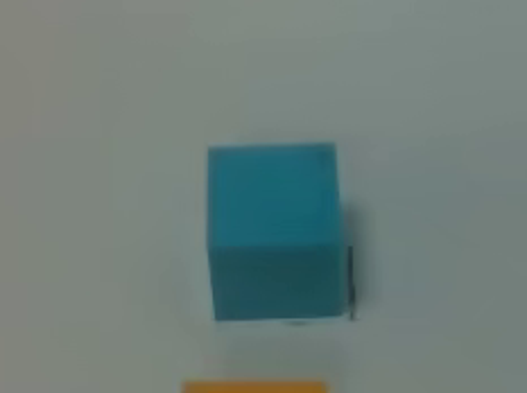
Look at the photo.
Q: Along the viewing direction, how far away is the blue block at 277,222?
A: 40 centimetres
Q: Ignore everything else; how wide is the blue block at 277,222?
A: 4 centimetres
